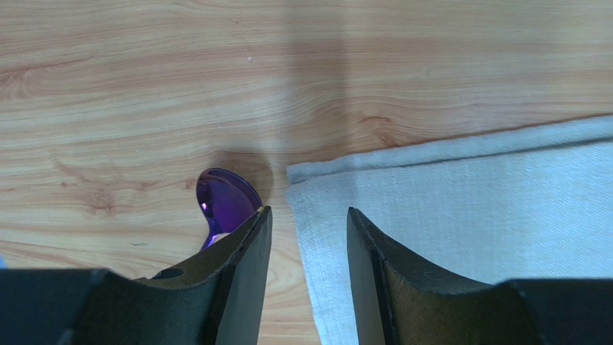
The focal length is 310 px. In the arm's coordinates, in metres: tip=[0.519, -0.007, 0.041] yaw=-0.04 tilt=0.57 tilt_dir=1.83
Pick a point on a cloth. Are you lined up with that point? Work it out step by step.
Cloth: pixel (499, 195)
Where the gripper would land: (317, 197)
Gap right in the picture ≈ 0.090 m
Gap up in the picture ≈ 0.010 m
Picture right, in the arm's axes = (cos(yaw), sin(yaw)) = (cos(-0.04), sin(-0.04)) = (0.999, -0.040)
Picture up, in the arm's axes = (-sin(yaw), cos(yaw)) = (0.040, 0.999)
Move = gap right × picture right + gap up × picture up = 0.090 × (0.999, -0.040) + 0.010 × (0.040, 0.999) = (0.090, 0.006) m
Target = tip + move = (0.519, -0.007) + (0.090, 0.006) = (0.609, -0.001) m
Length of the move = √(0.090² + 0.006²) = 0.090 m
Lined up (within 0.02 m)? 0.090 ≥ 0.02, so no
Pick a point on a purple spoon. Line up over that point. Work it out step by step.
Purple spoon: pixel (228, 198)
Where the gripper would land: (317, 197)
Gap right in the picture ≈ -0.044 m
Gap up in the picture ≈ 0.002 m
Picture right, in the arm's axes = (cos(yaw), sin(yaw)) = (cos(-0.04), sin(-0.04)) = (0.999, -0.040)
Picture up, in the arm's axes = (-sin(yaw), cos(yaw)) = (0.040, 0.999)
Move = gap right × picture right + gap up × picture up = -0.044 × (0.999, -0.040) + 0.002 × (0.040, 0.999) = (-0.044, 0.004) m
Target = tip + move = (0.519, -0.007) + (-0.044, 0.004) = (0.475, -0.003) m
Length of the move = √((-0.044)² + 0.004²) = 0.044 m
Lined up already (within 0.02 m)? 0.044 ≥ 0.02, so no
